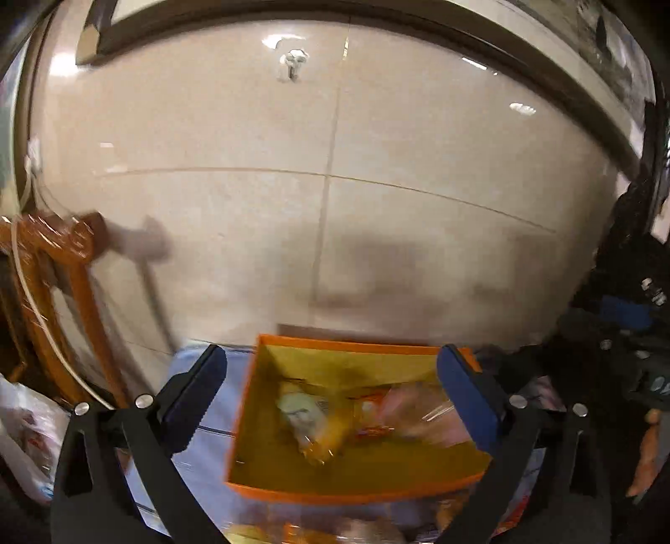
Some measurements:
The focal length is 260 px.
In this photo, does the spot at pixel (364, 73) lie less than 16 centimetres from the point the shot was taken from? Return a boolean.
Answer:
false
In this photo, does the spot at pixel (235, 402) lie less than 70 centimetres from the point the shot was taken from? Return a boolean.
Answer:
true
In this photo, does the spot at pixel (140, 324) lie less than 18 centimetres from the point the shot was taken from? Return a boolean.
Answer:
false
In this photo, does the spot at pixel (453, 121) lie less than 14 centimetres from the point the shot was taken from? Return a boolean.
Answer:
false
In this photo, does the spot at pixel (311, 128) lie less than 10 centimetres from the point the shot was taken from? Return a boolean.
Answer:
false
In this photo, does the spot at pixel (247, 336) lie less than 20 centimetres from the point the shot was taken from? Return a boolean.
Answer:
false
